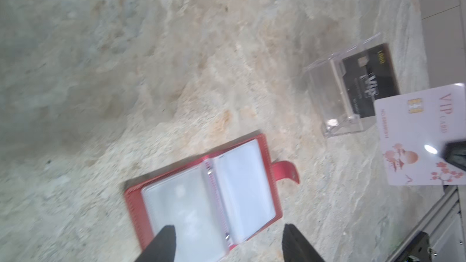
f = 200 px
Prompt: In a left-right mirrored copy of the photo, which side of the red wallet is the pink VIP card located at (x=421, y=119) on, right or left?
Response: left

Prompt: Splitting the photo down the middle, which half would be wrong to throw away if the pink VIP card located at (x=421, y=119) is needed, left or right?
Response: right

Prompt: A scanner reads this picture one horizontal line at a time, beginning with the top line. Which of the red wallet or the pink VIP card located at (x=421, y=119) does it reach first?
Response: the pink VIP card

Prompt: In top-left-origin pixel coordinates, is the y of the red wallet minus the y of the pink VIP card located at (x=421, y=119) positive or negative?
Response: positive

